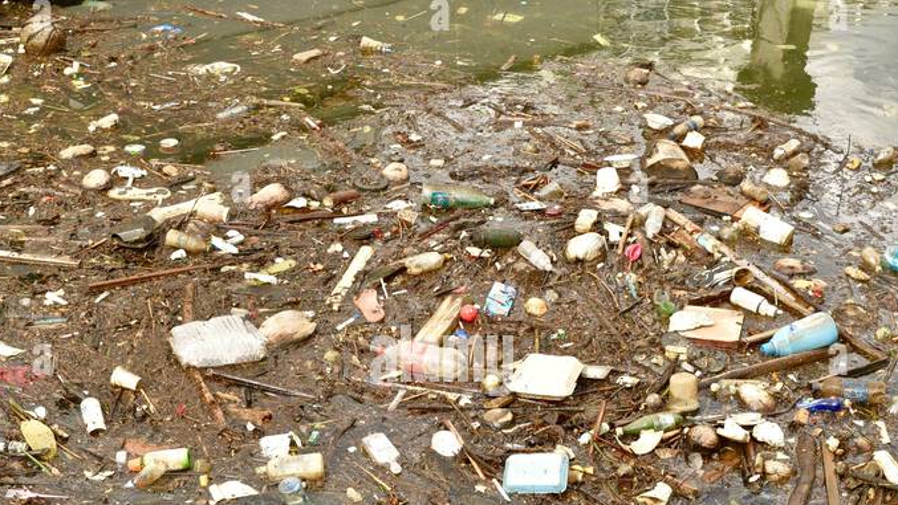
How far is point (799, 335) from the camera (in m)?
5.246
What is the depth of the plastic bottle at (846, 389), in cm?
504.7
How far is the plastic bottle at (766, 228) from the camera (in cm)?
599.2
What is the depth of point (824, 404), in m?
4.957
